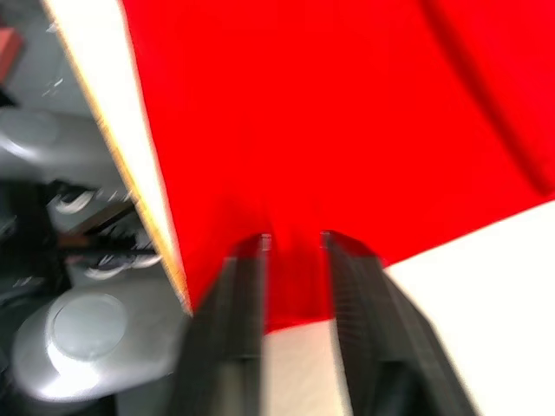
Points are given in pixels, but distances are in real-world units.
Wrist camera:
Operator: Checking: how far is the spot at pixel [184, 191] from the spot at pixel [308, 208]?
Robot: Straight line: 2.1 inches.
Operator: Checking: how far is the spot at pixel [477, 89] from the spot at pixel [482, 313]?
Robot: Straight line: 3.7 inches.
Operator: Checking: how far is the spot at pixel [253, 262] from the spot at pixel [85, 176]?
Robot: Straight line: 15.4 inches.
